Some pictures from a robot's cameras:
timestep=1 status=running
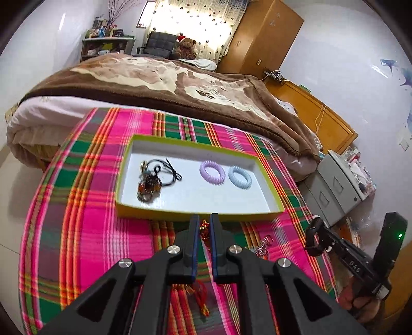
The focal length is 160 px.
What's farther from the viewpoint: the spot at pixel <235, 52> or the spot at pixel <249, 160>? The spot at pixel <235, 52>.
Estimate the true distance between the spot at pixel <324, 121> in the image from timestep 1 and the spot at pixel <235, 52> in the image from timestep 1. Approx. 61.5 inches.
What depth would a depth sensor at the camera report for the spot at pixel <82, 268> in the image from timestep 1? Approx. 4.7 inches.
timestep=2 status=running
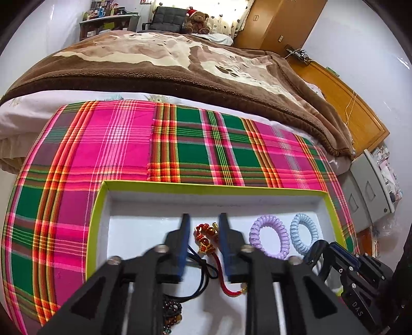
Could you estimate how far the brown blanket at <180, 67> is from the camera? Approx. 17.3 inches.
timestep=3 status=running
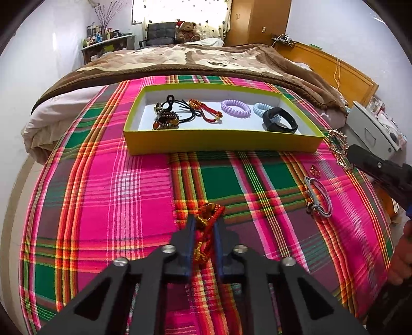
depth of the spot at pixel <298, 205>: Approx. 5.9 inches.
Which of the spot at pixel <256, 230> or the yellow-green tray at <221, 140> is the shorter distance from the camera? The spot at pixel <256, 230>.
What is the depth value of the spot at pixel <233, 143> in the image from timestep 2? Approx. 8.6 inches.
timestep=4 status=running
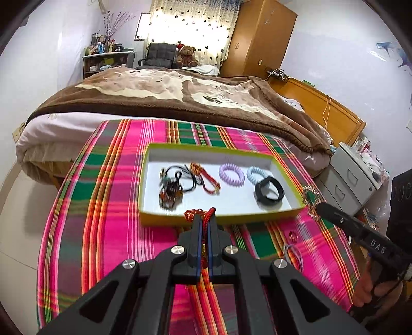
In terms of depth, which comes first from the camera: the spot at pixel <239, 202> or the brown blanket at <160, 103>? The spot at pixel <239, 202>.
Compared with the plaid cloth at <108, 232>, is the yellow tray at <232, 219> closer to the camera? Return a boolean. False
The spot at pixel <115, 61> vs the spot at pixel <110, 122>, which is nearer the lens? The spot at pixel <110, 122>.
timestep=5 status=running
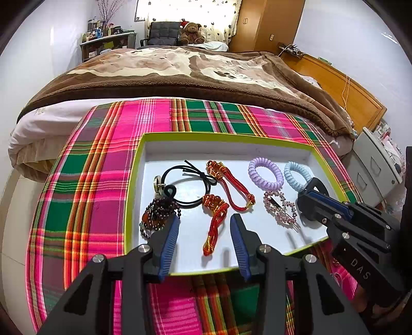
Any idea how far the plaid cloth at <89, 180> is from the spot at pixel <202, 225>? Approx. 5.6 inches.
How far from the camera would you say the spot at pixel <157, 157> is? Approx. 7.6 inches.
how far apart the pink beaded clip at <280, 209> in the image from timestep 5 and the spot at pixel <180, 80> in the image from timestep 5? Approx. 16.6 inches.
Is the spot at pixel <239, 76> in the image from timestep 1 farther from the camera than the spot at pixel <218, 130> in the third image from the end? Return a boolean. True
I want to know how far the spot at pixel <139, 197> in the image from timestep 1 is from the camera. Approx. 8.4 inches.
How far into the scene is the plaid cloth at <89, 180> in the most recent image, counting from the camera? Approx. 6.1 inches.
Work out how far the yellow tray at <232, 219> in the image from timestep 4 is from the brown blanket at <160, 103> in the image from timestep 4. Approx. 19.0 inches.
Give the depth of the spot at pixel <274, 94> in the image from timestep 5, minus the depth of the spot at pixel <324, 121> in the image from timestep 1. -18.0 inches.
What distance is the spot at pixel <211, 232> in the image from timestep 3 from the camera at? Approx. 4.4 inches.
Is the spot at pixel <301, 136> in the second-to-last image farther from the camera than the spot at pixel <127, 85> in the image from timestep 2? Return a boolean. True
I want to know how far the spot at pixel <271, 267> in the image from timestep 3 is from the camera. Approx. 2.5 inches.
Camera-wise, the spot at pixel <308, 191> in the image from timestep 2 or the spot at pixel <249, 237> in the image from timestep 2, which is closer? The spot at pixel <249, 237> in the image from timestep 2.
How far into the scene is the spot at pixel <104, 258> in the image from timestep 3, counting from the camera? Approx. 3.9 inches.
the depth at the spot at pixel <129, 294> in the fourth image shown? Approx. 1.9 inches.
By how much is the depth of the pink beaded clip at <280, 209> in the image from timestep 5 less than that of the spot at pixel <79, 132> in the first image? 2.9 inches.
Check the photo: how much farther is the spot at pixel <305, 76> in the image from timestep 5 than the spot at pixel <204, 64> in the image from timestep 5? Approx. 9.3 inches.
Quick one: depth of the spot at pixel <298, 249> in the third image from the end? Approx. 4.7 inches.
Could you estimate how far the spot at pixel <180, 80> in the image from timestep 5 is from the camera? Approx. 15.6 inches.
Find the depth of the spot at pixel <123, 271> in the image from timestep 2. Approx. 2.4 inches.
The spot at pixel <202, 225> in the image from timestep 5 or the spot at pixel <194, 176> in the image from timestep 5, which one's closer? The spot at pixel <202, 225> in the image from timestep 5.
